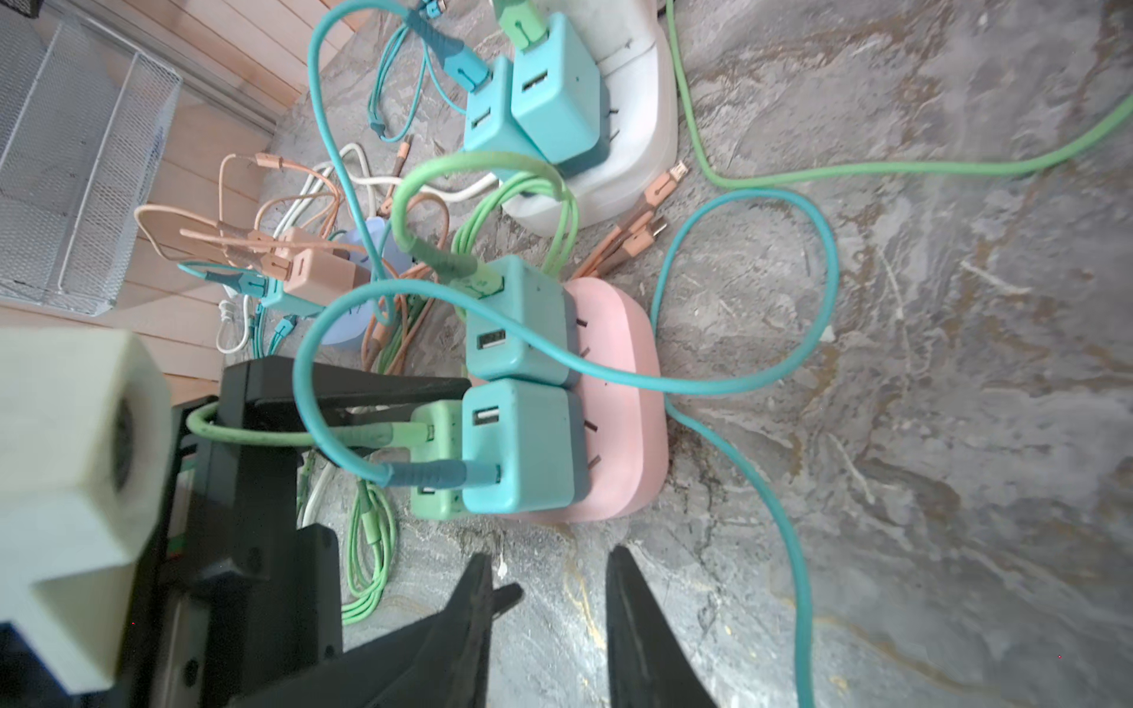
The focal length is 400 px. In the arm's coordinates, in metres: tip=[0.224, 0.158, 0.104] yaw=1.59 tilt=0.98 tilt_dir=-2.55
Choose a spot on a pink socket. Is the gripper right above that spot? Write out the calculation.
Pink socket: at (618, 399)
Going straight down, the gripper lands at: (675, 531)
Gap right in the picture ≈ -0.004 m
Gap up in the picture ≈ 0.047 m
Picture right, in the arm's axes = (cos(yaw), sin(yaw)) = (cos(1.59), sin(1.59)) = (-0.019, 1.000)
Picture up, in the arm's axes = (-sin(yaw), cos(yaw)) = (-1.000, -0.019)
Move = gap right · picture right + gap up · picture up = -0.004 · (-0.019, 1.000) + 0.047 · (-1.000, -0.019) = (-0.047, -0.005) m
Goal = tip + move = (0.224, 0.158) + (-0.047, -0.005) = (0.177, 0.153) m
Distance to move = √((-0.047)² + (-0.005)²) = 0.047 m
Lined up (within 0.02 m)? 0.047 ≥ 0.02, so no
